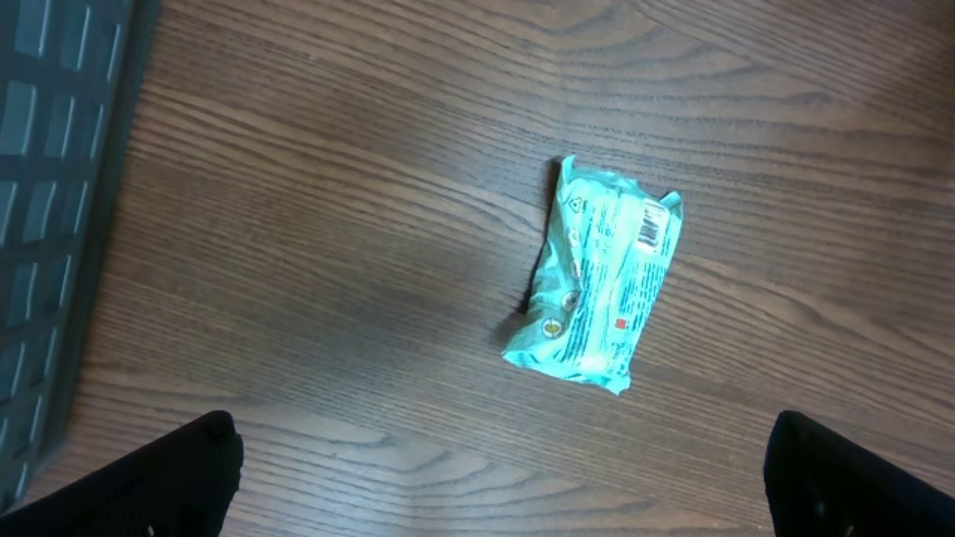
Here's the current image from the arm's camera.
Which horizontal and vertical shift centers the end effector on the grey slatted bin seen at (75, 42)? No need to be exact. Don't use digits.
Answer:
left: six inches, then up: three inches
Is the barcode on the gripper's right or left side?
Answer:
right
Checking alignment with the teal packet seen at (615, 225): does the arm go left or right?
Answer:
right
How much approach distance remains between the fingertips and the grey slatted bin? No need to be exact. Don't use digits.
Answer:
five inches
